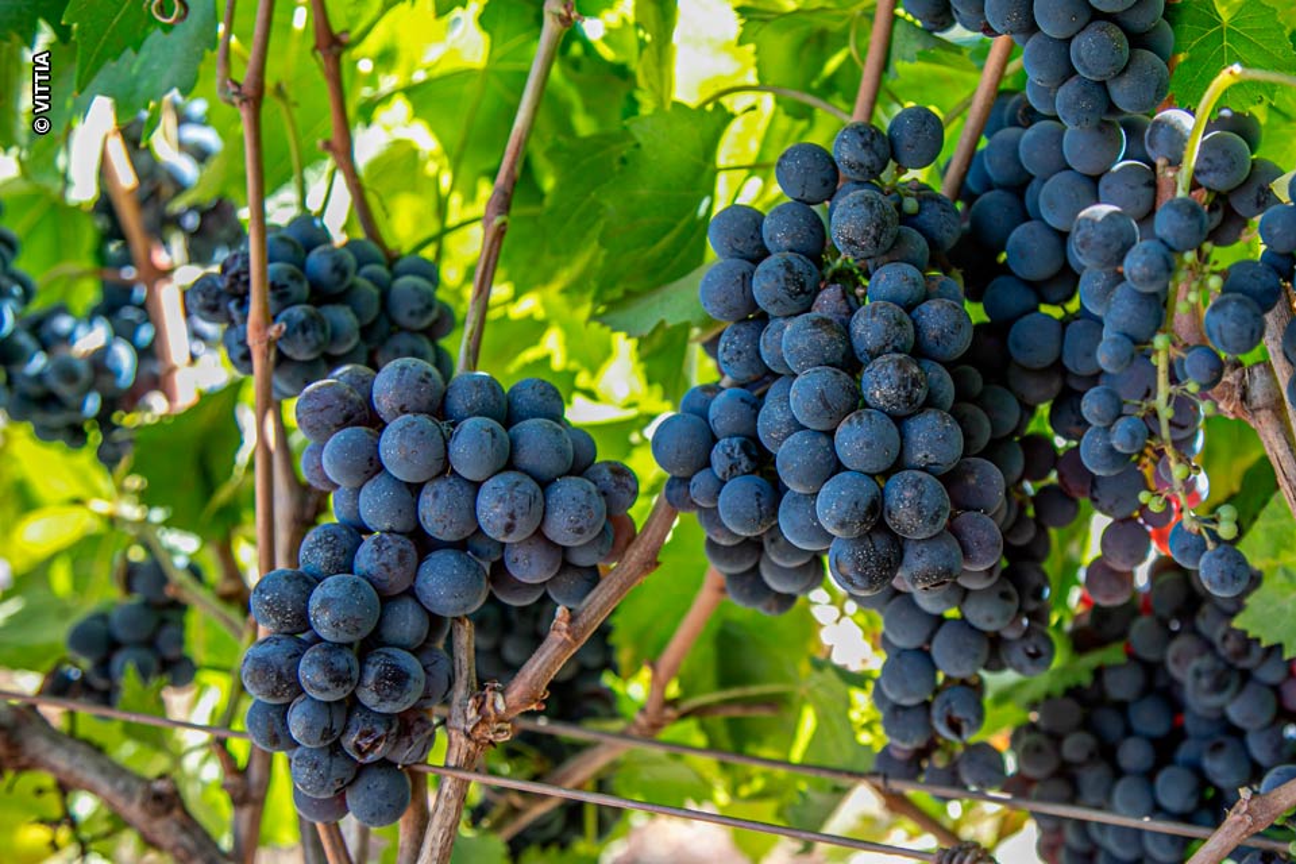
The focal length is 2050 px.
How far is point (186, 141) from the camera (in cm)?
92.0
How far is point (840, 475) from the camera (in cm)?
50.0
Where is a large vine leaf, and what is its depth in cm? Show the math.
Location: (623, 209)
Endpoints: (527, 288), (729, 119)
Size in the image = √((729 - 527)² + (288 - 119)²) = 263 px
Physical size ≈ 8.6 cm
Depth = focal length × physical size / size in the image = 2050 × 8.6 / 263 = 67.0 cm
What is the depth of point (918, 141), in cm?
55.2
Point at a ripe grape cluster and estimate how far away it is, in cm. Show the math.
Location: (872, 435)
Endpoints: (794, 147), (974, 775)
Size in the image = √((974 - 794)² + (775 - 147)²) = 653 px
Physical size ≈ 17.0 cm
Depth = focal length × physical size / size in the image = 2050 × 17.0 / 653 = 53.4 cm
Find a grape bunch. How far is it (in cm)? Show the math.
Location: (1118, 315)
Endpoints: (1084, 130), (1127, 591)
Size in the image = √((1127 - 1084)² + (591 - 130)²) = 463 px
Physical size ≈ 12.1 cm
Depth = focal length × physical size / size in the image = 2050 × 12.1 / 463 = 53.6 cm
